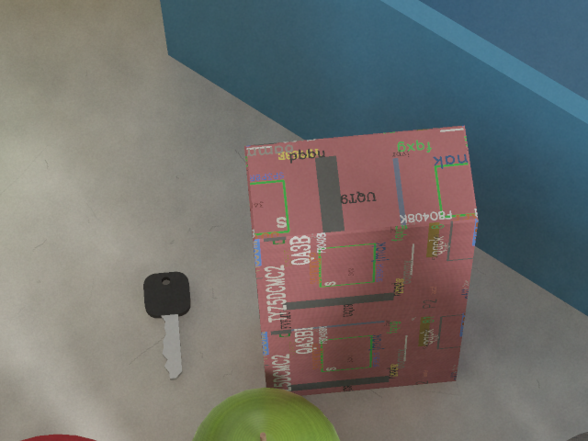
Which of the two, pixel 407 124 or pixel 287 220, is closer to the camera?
pixel 287 220

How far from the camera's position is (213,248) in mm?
1011

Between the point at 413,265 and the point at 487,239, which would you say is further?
the point at 487,239

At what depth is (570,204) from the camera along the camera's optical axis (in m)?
0.911

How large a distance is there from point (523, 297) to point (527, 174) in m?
0.101

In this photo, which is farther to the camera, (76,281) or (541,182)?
(76,281)

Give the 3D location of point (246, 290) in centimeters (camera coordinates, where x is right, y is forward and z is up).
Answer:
(-2.2, 100.2, -3.2)

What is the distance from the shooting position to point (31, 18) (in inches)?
41.91

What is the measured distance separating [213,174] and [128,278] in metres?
0.066

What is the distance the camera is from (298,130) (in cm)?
102.9

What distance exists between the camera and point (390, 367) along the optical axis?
958 millimetres

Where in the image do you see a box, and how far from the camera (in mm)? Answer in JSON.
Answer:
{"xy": [362, 258], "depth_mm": 845}

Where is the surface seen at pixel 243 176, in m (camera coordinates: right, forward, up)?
(-0.024, 1.027, 0.021)

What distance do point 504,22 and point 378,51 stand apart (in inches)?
6.44

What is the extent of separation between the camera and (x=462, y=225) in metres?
0.825

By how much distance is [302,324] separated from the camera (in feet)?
2.958

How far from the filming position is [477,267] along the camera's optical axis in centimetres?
100.5

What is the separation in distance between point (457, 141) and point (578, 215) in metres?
0.101
